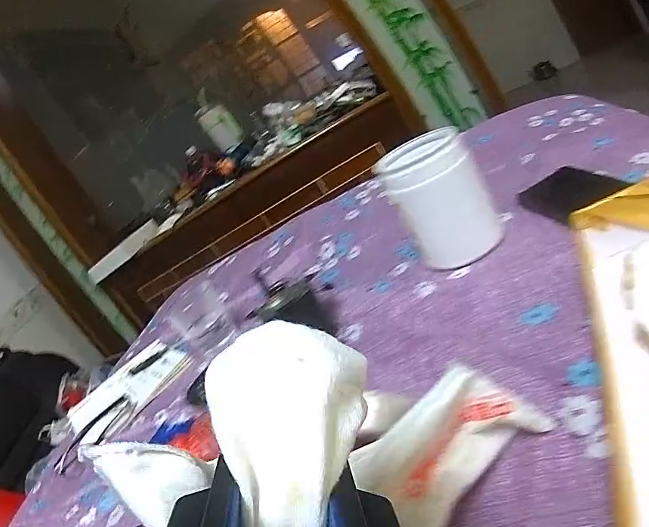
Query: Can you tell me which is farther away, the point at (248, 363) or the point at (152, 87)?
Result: the point at (152, 87)
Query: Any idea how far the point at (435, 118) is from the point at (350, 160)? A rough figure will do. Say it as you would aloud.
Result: thirty-four centimetres
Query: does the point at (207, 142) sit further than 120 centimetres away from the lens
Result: yes
